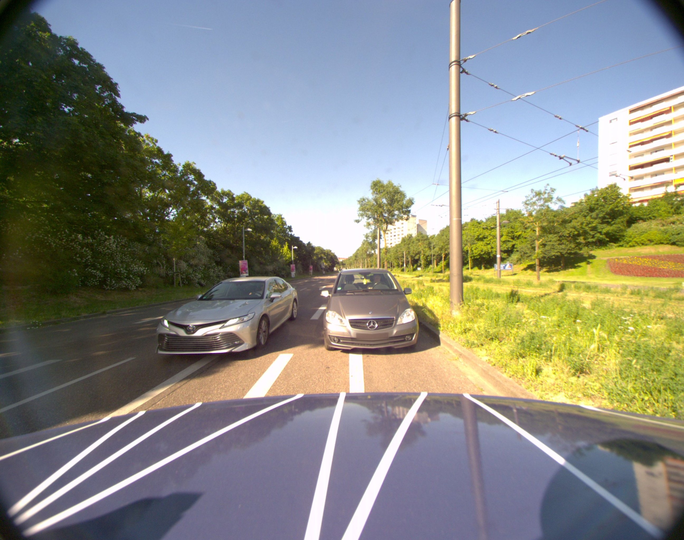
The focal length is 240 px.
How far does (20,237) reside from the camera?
37.0ft

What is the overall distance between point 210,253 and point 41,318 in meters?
17.8

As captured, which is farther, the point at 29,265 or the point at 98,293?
the point at 98,293

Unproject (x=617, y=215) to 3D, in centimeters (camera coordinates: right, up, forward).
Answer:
(3981, 830, 3484)

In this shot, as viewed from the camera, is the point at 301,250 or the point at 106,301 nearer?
the point at 106,301

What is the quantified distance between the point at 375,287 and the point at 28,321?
12.4m

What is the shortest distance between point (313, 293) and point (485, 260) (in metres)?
49.6

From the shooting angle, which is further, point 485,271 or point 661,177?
point 661,177

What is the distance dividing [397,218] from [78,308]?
18037mm

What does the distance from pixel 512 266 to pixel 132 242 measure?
4763 centimetres

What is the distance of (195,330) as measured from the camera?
4.08m

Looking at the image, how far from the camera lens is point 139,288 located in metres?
16.2

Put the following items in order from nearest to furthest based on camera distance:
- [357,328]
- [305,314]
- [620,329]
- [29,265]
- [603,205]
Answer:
[357,328], [620,329], [305,314], [29,265], [603,205]

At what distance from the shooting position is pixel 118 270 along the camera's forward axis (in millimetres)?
14617

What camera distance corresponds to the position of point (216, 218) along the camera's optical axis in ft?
104

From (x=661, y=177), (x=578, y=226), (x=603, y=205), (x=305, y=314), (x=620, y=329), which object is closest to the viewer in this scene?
(x=620, y=329)

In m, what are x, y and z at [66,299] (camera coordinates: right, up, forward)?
(-13.42, -1.31, 11.64)

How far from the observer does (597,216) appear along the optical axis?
35493mm

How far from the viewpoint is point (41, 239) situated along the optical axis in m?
12.3

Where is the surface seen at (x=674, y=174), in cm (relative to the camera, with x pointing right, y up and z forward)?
(7396, 2188, 5372)

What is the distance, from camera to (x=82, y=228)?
49.2 ft

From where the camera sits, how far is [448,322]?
5.81m

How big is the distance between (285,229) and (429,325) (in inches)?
2069
